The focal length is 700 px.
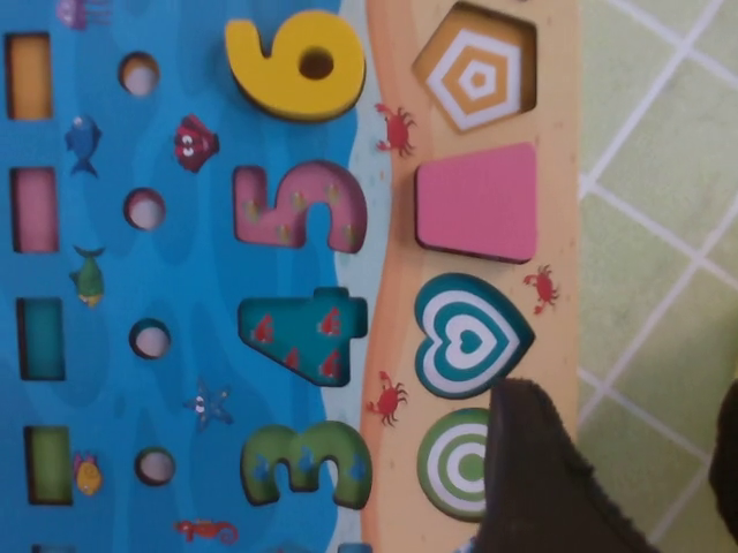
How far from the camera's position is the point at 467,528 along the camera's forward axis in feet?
0.711

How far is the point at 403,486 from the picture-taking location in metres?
0.217

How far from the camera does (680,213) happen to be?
0.212 meters

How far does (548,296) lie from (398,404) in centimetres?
5.6

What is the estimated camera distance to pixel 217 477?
220 millimetres

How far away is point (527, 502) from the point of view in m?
0.073

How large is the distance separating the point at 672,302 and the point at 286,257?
11.7cm

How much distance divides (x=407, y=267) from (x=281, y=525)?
90 mm

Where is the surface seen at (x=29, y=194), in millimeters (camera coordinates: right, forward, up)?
(-104, 216, 27)

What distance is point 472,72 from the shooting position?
0.205m

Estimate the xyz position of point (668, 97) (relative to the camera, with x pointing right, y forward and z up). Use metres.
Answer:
(0.088, 0.210, 0.055)

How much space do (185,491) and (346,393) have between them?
6.0 centimetres

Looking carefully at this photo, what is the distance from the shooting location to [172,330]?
0.215 meters

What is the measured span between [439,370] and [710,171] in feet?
0.328

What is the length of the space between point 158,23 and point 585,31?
0.126 m

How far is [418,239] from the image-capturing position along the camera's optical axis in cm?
20.4

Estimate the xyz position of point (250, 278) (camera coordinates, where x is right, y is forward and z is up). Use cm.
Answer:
(-3.6, 21.2, 0.2)

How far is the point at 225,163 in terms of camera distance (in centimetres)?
20.9
